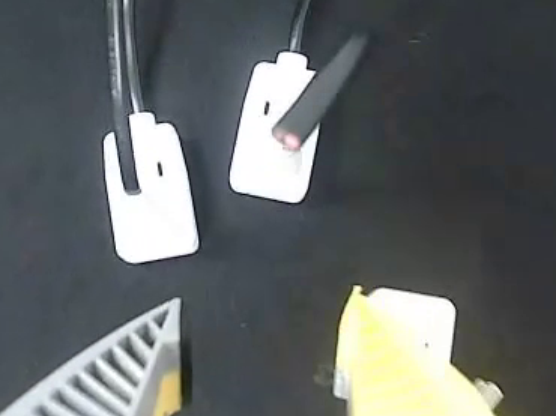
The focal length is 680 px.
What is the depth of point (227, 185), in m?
0.27
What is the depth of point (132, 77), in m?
0.26
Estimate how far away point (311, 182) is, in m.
0.27
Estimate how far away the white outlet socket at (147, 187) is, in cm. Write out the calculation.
Real size ≈ 5.5 cm
Endpoints: (136, 113), (159, 258)
Size in the image = √((159 − 136)² + (258 − 113)²) = 147 px
Depth = focal length × real size ÷ size in the image = 680 × 5.5 ÷ 147 = 25.4 cm
